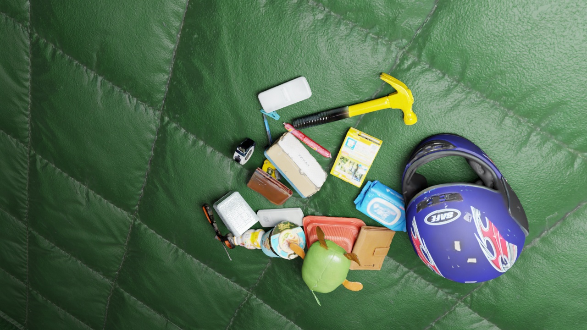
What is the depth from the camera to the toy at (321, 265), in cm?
113.9
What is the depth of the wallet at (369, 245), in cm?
115.0
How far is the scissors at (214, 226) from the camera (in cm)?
133.3
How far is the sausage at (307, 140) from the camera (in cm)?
109.7
